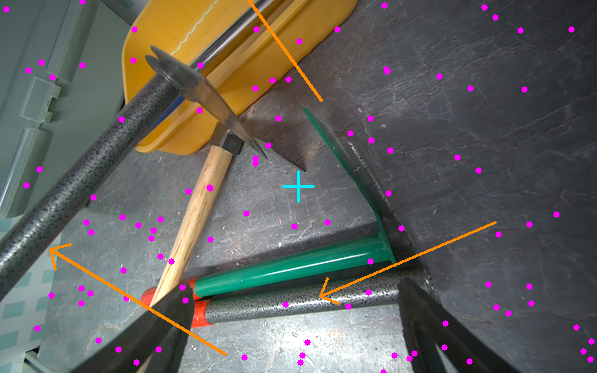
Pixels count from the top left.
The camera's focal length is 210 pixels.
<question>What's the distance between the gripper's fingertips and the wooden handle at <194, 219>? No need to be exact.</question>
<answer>0.20m</answer>
